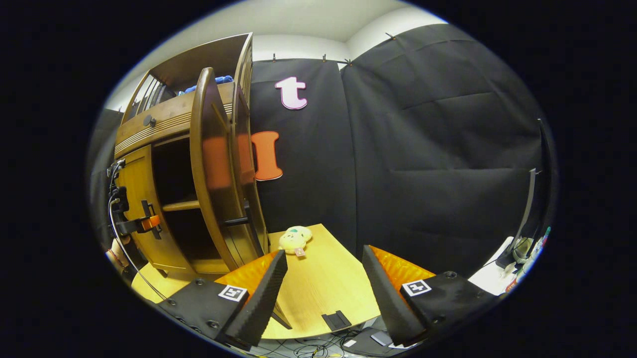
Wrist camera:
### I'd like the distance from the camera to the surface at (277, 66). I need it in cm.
Approximately 85.6 cm

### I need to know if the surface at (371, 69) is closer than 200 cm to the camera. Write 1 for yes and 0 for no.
1

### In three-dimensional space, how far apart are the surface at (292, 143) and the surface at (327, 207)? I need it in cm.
Approximately 54.6 cm

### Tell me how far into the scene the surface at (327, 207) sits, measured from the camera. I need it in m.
Approximately 1.101 m

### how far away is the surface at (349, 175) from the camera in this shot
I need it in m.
Approximately 1.107 m

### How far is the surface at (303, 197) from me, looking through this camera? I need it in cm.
Approximately 105.4 cm

